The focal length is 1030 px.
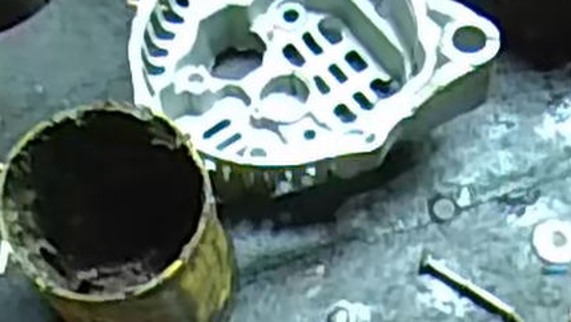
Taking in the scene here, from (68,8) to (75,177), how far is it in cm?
13.3

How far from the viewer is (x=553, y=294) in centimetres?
45.4

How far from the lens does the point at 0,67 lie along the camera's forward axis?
52.3 centimetres

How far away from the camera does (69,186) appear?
0.441 metres

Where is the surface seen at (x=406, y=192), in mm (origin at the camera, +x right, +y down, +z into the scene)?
(57, 15, 482)

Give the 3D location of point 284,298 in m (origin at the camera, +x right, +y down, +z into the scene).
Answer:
(-0.001, 0.062, 0.462)

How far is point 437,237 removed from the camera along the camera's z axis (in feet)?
1.544

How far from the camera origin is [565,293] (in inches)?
17.87

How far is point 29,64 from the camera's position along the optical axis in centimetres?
52.5

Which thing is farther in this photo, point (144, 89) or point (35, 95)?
point (35, 95)

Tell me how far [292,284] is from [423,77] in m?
0.113

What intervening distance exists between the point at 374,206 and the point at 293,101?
0.062m

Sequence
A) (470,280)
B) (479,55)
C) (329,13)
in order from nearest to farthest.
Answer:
(479,55) < (470,280) < (329,13)

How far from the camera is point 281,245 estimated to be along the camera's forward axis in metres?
0.473

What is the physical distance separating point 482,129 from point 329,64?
3.15 inches

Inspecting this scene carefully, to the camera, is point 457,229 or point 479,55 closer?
point 479,55

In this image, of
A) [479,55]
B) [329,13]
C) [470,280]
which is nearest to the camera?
[479,55]

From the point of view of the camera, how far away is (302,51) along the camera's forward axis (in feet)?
1.654

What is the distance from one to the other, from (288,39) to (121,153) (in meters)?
0.108

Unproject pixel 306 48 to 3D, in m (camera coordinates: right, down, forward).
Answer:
(0.010, -0.055, 0.504)

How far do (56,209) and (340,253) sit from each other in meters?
0.128

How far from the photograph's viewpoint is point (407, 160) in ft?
1.602

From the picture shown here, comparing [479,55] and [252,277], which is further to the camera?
[252,277]
